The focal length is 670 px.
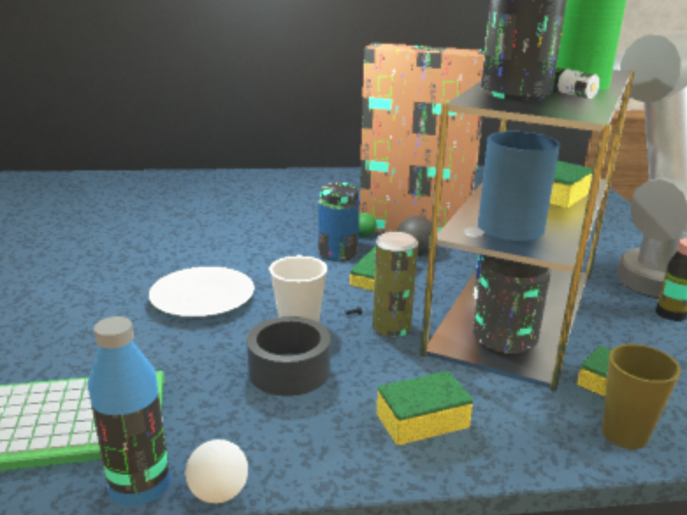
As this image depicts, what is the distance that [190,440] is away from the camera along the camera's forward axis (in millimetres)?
700

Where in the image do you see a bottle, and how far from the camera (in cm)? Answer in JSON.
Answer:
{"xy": [680, 282], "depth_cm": 91.0}

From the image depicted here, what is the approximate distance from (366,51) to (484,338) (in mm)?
503

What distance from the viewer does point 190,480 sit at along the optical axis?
601mm

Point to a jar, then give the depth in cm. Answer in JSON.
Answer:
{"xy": [510, 304], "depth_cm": 80.7}

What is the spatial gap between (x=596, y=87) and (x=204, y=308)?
576mm

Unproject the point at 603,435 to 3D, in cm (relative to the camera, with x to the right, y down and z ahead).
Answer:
(28.3, 19.3, 71.4)

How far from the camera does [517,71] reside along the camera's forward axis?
721 mm

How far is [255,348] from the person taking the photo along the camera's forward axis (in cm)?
77.1

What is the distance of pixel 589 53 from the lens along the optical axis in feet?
2.546

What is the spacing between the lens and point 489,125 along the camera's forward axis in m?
1.515

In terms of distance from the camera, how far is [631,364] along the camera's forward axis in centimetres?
71.1

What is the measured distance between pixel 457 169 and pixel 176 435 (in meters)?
0.637

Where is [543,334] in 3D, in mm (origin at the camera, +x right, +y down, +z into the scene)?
(268, 103, 884)

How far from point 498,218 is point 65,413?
522 mm

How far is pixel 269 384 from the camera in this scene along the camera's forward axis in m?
0.766
